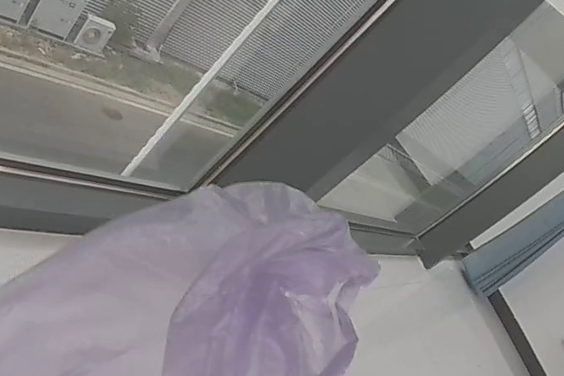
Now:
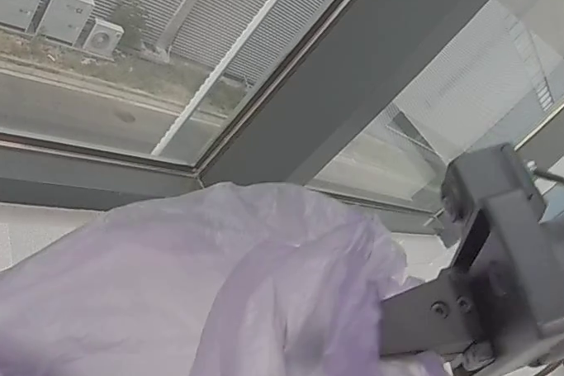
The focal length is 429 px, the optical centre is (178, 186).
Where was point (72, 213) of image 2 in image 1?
[69, 237]
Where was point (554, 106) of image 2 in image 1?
[542, 133]
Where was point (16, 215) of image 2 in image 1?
[15, 241]
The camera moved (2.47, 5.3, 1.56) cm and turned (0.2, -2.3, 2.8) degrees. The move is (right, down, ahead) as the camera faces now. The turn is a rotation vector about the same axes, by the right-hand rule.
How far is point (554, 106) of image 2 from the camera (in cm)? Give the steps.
In image 1: (542, 133)
Lens distortion: too large to triangulate
Estimated depth ≈ 139.5 cm
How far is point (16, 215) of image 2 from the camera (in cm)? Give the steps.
In image 1: (15, 241)
Lens distortion: too large to triangulate
Estimated depth ≈ 60.7 cm
